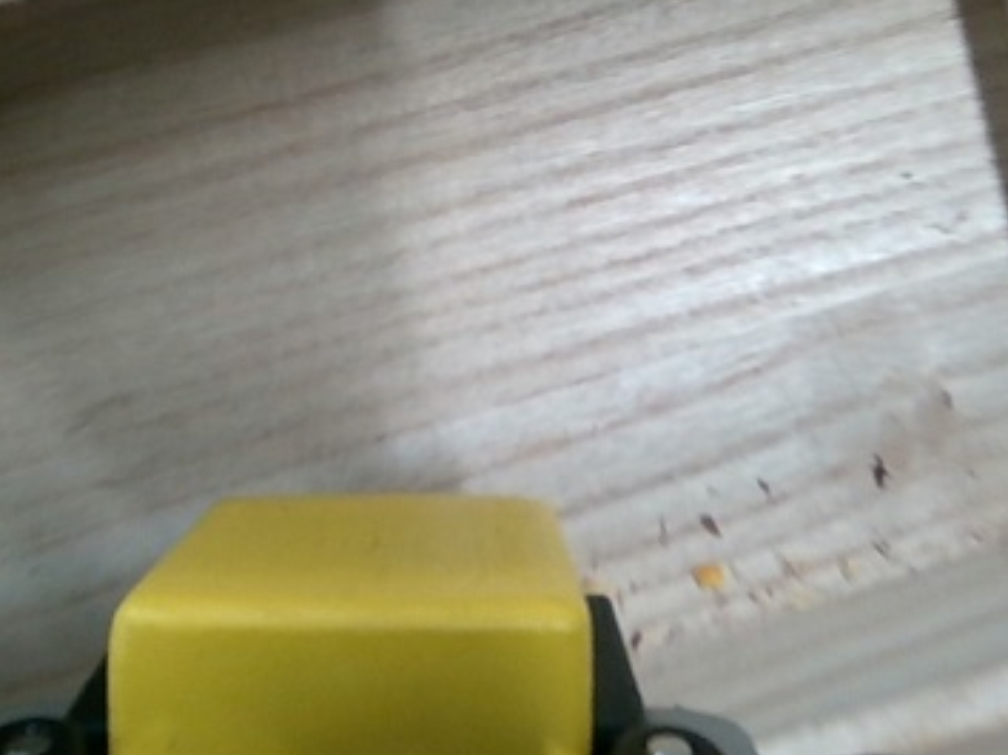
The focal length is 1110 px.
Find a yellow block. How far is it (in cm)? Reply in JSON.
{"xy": [351, 673], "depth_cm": 10.8}
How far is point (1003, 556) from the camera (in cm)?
20.6
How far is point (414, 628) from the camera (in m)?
0.108
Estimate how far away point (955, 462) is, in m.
0.209
